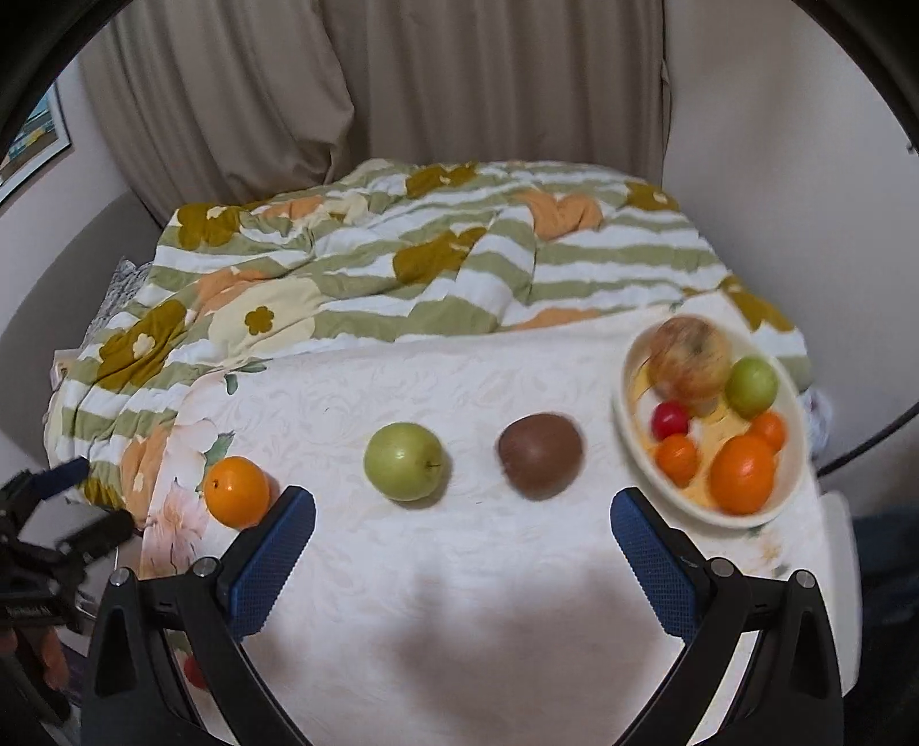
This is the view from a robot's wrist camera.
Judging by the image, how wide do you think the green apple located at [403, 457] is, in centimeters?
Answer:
5.3
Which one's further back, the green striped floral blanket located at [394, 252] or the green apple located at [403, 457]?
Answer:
green striped floral blanket
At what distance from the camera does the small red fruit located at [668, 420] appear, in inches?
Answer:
9.0
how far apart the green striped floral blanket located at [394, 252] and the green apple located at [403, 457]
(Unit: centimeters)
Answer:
58.9
